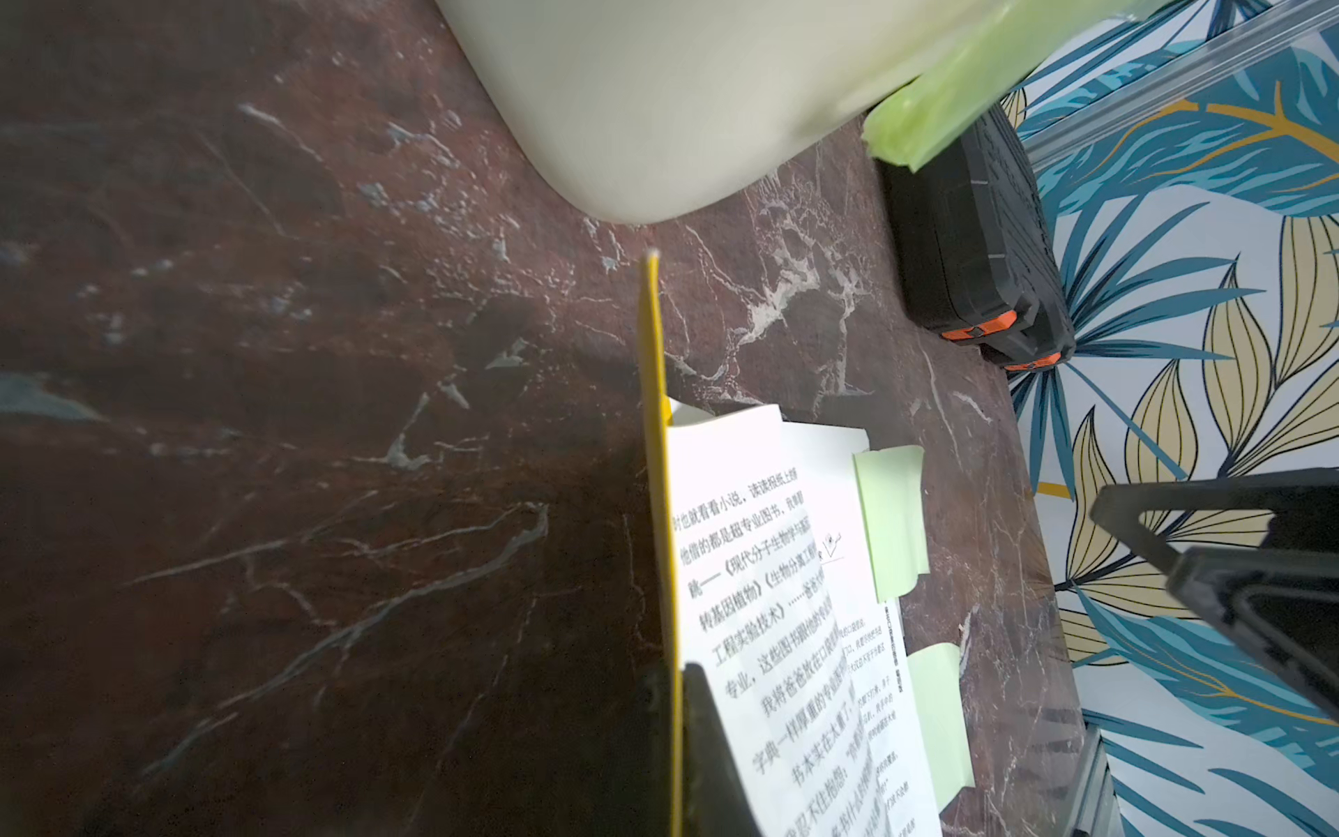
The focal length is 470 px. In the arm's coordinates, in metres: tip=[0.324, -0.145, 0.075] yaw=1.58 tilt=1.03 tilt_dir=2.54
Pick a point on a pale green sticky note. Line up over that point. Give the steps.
Pale green sticky note: pixel (932, 667)
Spot straight below the gripper: (524, 650)
Offset right in the image: about 0.295 m
Offset up in the image: about -0.037 m
Image right, in the arm's axes = (cos(yaw), sin(yaw)) = (cos(1.58), sin(1.58)) = (-0.009, 1.000)
Image up, in the arm's axes = (-sin(yaw), cos(yaw)) = (-1.000, -0.009)
Move = offset right * image right + offset up * image up = 0.295 * (-0.009, 1.000) + (-0.037) * (-1.000, -0.009) = (0.034, 0.295) m
Target = tip + move = (0.324, -0.145) + (0.034, 0.295) = (0.358, 0.150) m
Length of the move = sqrt(0.034^2 + 0.295^2) = 0.297 m
Lined up before the move (within 0.02 m)? 0.297 >= 0.02, so no
